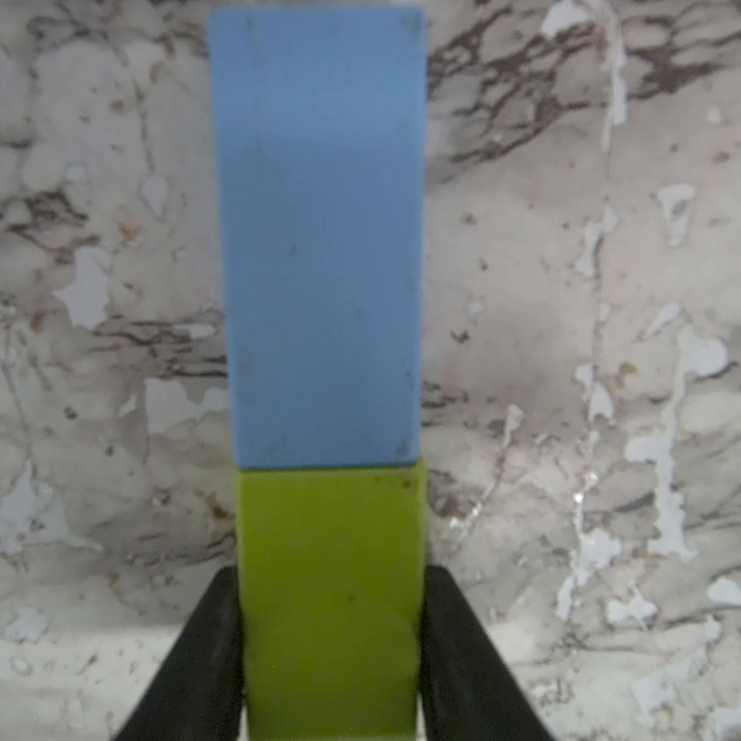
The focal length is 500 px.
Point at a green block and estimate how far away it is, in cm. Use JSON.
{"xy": [331, 583], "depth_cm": 7.9}
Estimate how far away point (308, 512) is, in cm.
7.7
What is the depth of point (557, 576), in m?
0.102
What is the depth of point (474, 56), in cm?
8.2
